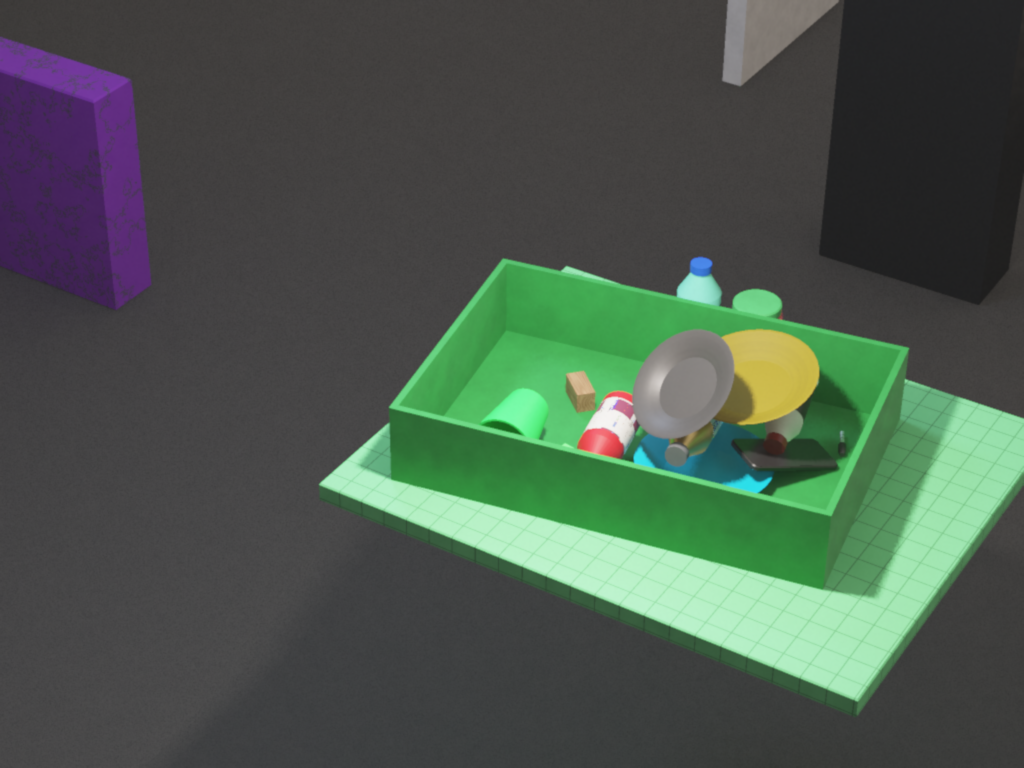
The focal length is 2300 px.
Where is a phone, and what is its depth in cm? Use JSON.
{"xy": [789, 460], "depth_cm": 308.7}
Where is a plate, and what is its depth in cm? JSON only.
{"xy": [767, 376], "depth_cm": 312.0}
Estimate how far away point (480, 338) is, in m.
3.289
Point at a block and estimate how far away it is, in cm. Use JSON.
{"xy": [580, 392], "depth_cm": 321.0}
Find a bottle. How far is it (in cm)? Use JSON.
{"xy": [611, 427], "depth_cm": 304.7}
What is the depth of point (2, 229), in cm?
483.7
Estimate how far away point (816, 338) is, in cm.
319.1
